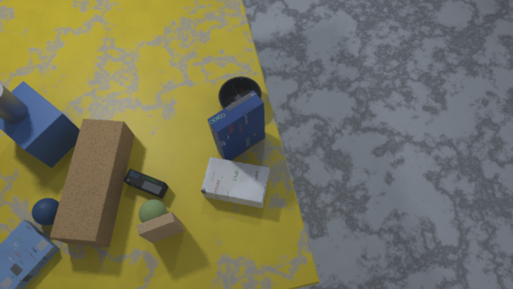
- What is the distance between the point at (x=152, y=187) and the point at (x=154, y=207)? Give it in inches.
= 1.5
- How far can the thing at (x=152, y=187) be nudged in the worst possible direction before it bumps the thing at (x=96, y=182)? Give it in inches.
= 0.3
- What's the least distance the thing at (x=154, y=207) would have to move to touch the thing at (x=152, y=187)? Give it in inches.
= 0.3
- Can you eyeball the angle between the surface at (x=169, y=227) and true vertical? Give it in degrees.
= 1
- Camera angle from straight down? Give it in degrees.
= 23
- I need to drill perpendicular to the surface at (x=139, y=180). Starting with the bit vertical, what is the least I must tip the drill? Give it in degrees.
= 0
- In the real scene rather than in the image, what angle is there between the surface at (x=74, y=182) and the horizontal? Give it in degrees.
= 0
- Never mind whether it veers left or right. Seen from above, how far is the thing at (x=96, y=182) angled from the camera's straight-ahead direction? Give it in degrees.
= 10
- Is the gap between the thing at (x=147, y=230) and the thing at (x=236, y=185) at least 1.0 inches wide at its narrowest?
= yes
